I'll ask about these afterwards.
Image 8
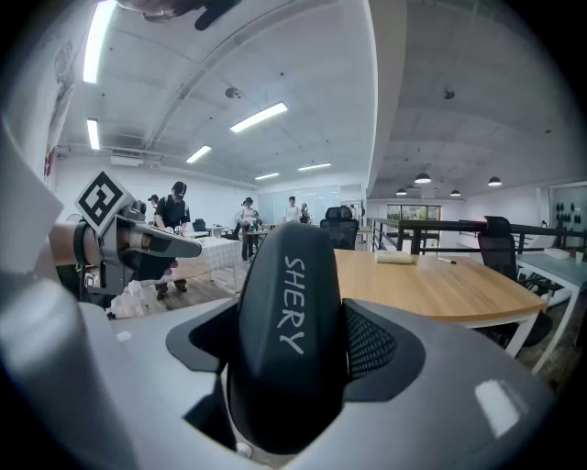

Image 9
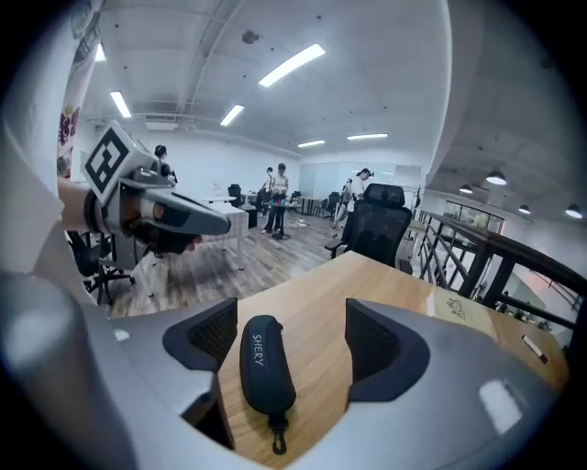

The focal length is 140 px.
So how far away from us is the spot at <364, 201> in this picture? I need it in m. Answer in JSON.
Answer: {"estimate_m": 1.2}
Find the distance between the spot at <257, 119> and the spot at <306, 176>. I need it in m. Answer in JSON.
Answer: {"estimate_m": 3.1}
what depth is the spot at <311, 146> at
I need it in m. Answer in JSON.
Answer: {"estimate_m": 5.5}
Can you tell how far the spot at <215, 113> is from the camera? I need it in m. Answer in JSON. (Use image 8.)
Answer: {"estimate_m": 2.4}
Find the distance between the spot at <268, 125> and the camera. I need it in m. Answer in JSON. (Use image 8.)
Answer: {"estimate_m": 3.3}
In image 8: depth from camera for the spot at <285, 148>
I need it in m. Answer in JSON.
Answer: {"estimate_m": 4.7}
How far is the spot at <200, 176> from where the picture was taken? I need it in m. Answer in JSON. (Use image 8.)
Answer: {"estimate_m": 4.6}
